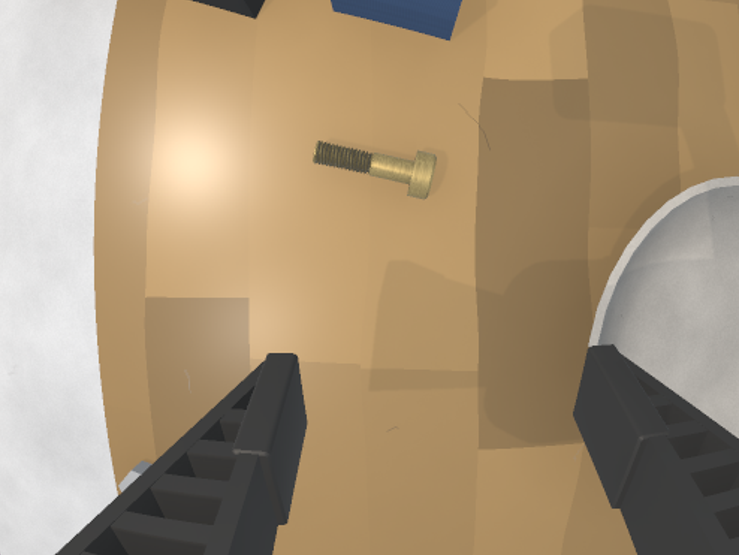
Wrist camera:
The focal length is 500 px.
Need depth of the spot at pixel (x=729, y=32) from the camera. In inches, please. Just the number.
6.0
Need depth of the bowl at pixel (x=729, y=308) from the camera. In inches, please. Just the number.
6.3
Need depth of the bolt at pixel (x=382, y=166) from the camera. In inches, please. Just the number.
6.1
Need depth of the spot at pixel (x=473, y=454) from the camera. In inches, please. Just the number.
6.8
Need depth of the spot at pixel (x=524, y=264) from the camera. In inches, please. Just the number.
6.5
Need depth of the spot at pixel (x=106, y=60) from the camera. In inches, please. Just the number.
6.6
I'd like the distance from the camera to the spot at pixel (x=721, y=162). In inches, please. Just the number.
6.3
